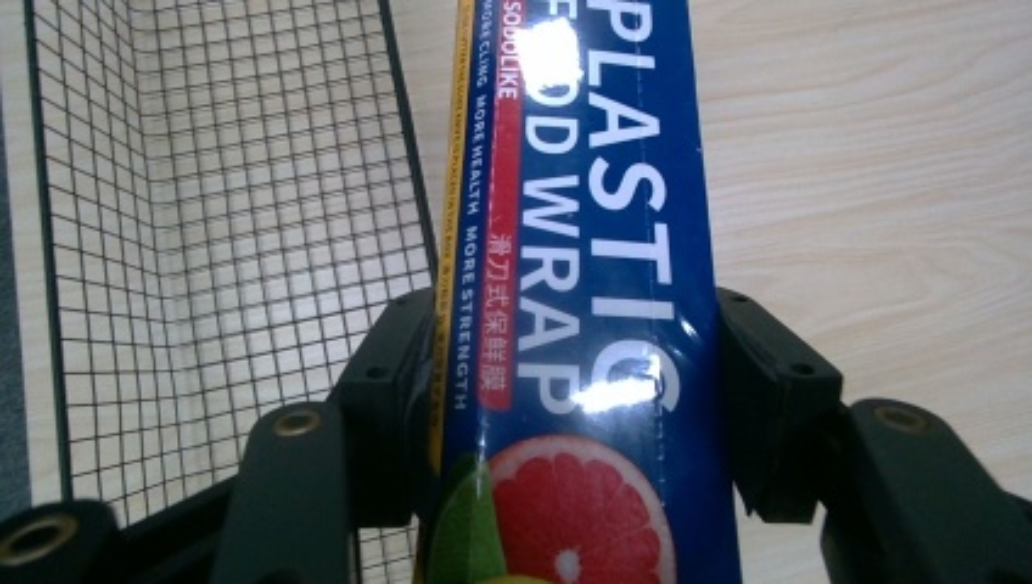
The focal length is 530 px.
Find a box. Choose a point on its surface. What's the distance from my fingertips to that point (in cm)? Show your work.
Where the fingertips would meet: at (561, 327), depth ≈ 11.4 cm
Box: at (578, 456), depth ≈ 7.5 cm
Ahead = object depth − fingertip depth = 7.5 − 11.4 = -3.9 cm
Right of the fingertips ≈ -0.1 cm
Down from the fingertips ≈ 1.6 cm
Straight-line distance = √(ahead² + right² + down²) = √((-3.9)² + (-0.1)² + 1.6²) = 4.2 cm
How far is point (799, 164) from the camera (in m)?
0.31
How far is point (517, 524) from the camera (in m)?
0.07
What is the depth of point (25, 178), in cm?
28.2
